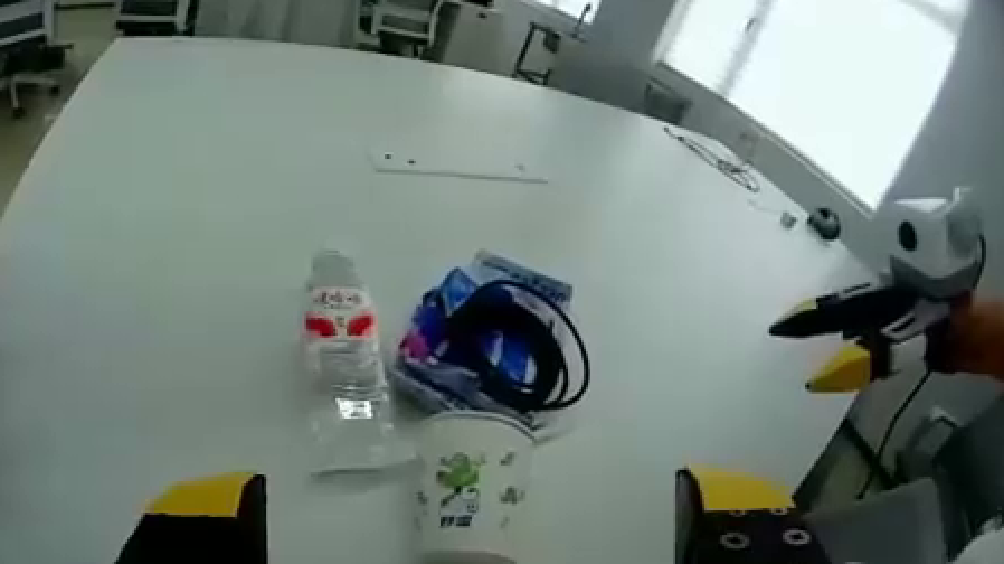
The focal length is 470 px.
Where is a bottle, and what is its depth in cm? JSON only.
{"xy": [352, 421], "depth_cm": 27.5}
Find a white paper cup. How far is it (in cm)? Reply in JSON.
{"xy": [475, 455], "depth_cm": 24.2}
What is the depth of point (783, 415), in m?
0.466
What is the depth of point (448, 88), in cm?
100.1
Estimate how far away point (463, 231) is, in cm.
53.8
